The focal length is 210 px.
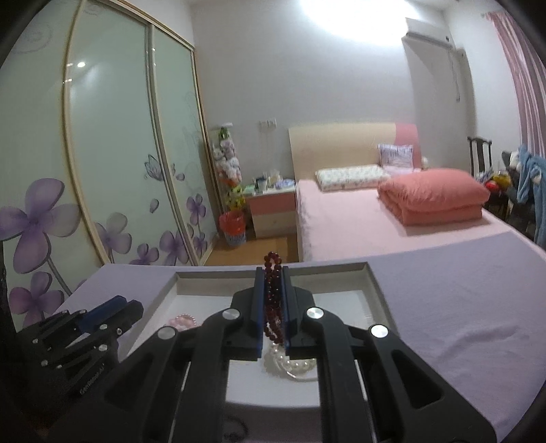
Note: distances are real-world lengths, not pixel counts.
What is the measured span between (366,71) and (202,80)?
5.817 feet

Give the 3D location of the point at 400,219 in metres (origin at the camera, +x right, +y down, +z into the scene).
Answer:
(0.753, -0.014, 1.065)

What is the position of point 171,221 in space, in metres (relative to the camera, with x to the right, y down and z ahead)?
(-0.750, -0.008, 1.440)

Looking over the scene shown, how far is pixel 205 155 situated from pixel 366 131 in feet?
5.544

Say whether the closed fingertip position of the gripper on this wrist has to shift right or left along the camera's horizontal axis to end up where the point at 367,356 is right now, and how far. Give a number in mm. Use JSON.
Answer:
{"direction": "right", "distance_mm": 33}

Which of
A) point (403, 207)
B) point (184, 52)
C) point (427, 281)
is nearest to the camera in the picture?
point (427, 281)

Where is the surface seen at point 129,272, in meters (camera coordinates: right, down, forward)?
(-0.355, 0.124, 0.422)

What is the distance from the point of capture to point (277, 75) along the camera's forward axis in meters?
1.772

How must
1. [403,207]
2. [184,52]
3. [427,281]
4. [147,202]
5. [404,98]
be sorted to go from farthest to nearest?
1. [404,98]
2. [184,52]
3. [147,202]
4. [403,207]
5. [427,281]

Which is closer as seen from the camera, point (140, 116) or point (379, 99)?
point (140, 116)

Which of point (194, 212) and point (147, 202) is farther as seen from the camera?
point (194, 212)

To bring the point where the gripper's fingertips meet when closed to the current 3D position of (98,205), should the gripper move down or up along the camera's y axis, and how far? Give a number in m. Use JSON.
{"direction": "up", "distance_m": 0.117}

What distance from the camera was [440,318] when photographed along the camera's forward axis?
7.43 inches

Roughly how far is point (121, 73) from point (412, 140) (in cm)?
265.3

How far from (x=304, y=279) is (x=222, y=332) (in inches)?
10.13

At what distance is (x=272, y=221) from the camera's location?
2.019 metres

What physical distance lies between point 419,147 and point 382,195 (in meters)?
1.137

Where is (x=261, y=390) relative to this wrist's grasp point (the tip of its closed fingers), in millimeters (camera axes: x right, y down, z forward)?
(-12, 138, 37)

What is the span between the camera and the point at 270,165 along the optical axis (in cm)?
214.7

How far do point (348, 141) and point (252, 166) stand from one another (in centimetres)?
103.2

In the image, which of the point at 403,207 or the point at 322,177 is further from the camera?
the point at 322,177

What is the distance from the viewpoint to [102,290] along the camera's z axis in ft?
1.156

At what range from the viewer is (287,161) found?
2.114m

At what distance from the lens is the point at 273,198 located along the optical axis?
1924mm

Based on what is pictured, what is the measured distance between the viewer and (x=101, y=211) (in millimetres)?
784

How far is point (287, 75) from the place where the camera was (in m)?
1.764

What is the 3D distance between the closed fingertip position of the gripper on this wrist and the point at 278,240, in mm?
1875
